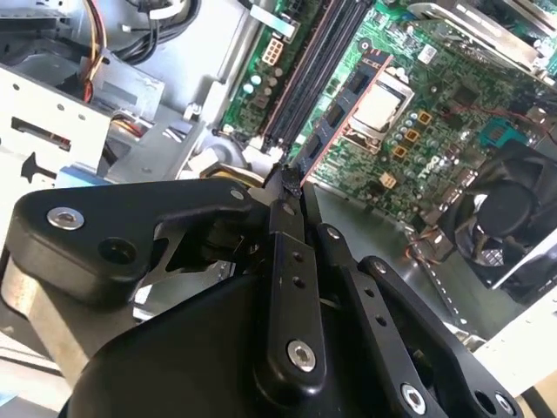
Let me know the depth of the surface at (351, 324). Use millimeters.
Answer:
83 millimeters
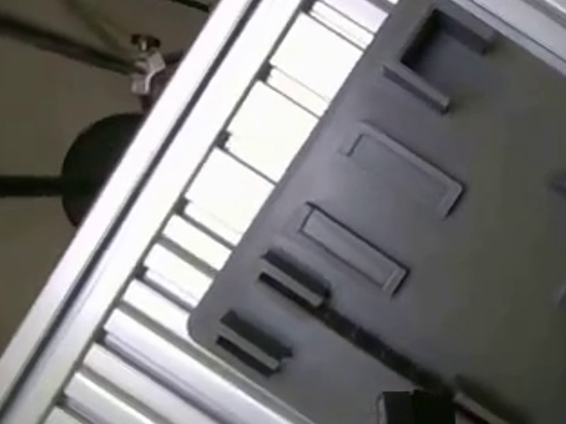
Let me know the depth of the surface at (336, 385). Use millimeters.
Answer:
351 millimeters
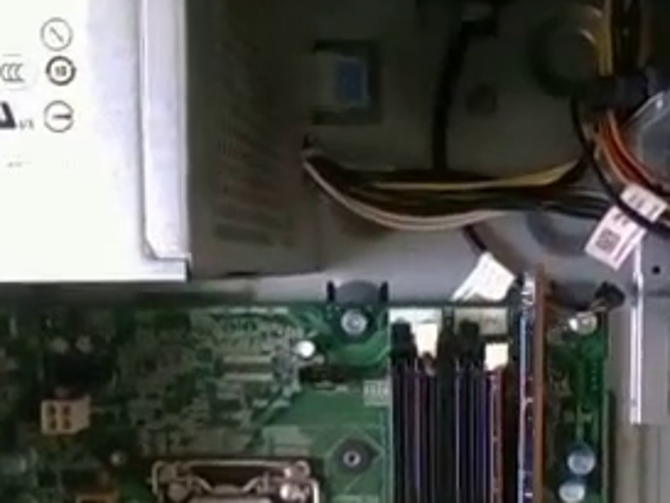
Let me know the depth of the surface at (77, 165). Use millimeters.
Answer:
171 millimeters
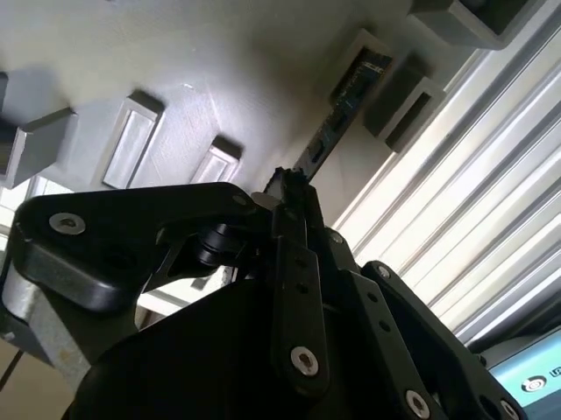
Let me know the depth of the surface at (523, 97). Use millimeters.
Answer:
190 millimeters
